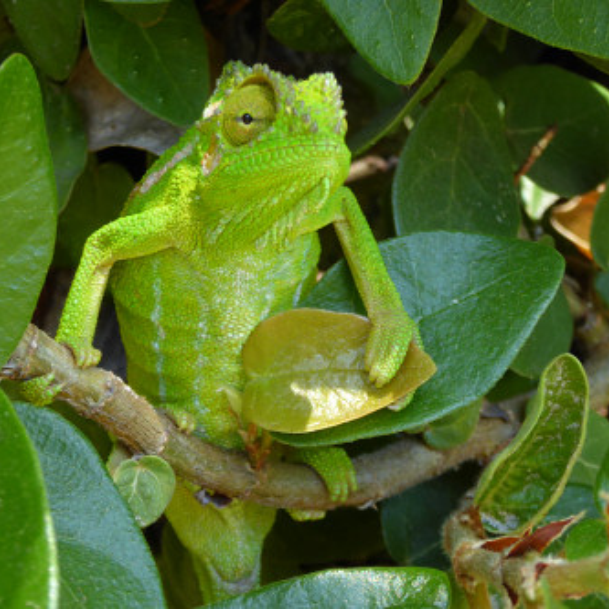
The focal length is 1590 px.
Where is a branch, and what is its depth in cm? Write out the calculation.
Location: (235, 465)
Edge pixels: (0, 373), (487, 458)
Apparent size = √((487 - 0)² + (458 - 373)²) = 494 px
Actual size ≈ 8.4 cm
Depth = focal length · actual size / apparent size = 1590 · 8.4 / 494 = 27.0 cm
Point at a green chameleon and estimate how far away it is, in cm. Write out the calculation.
Location: (233, 278)
Edge pixels: (203, 593), (266, 66)
Apparent size = √((266 - 203)² + (593 - 66)²) = 531 px
Actual size ≈ 9.2 cm
Depth = focal length · actual size / apparent size = 1590 · 9.2 / 531 = 27.5 cm
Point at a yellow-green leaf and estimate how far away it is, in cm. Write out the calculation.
Location: (319, 372)
Edge pixels: (247, 373), (434, 368)
Apparent size = √((434 - 247)² + (373 - 368)²) = 187 px
Actual size ≈ 3.0 cm
Depth = focal length · actual size / apparent size = 1590 · 3.0 / 187 = 25.5 cm
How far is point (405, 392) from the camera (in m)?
0.251
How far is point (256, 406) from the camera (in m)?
0.262
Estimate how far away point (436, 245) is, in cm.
27.0
